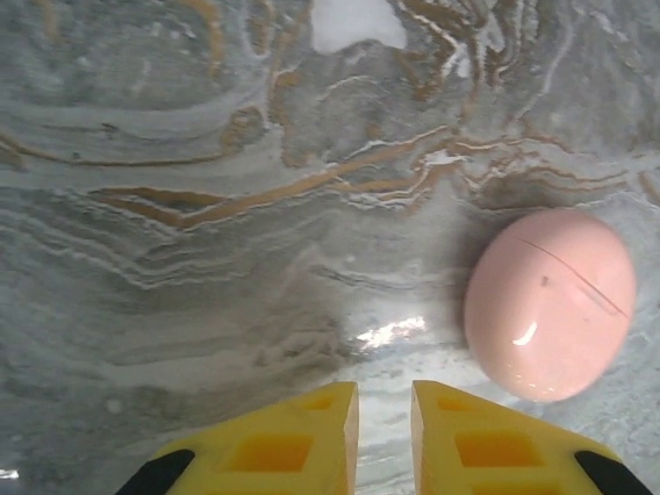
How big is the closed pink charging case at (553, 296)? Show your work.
Actual size ~ 4.7 cm
Endpoints: (497, 382), (603, 223)
Size in the image = sqrt((603 - 497)**2 + (382 - 223)**2) = 191 px
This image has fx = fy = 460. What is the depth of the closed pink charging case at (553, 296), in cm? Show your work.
Depth = focal length * actual size / size in the image = 460 * 4.7 / 191 = 11.3 cm
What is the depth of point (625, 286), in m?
0.12
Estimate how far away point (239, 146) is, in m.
0.09
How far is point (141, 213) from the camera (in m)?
0.08
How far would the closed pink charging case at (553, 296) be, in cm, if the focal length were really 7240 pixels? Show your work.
Depth = focal length * actual size / size in the image = 7240 * 4.7 / 191 = 178.2 cm
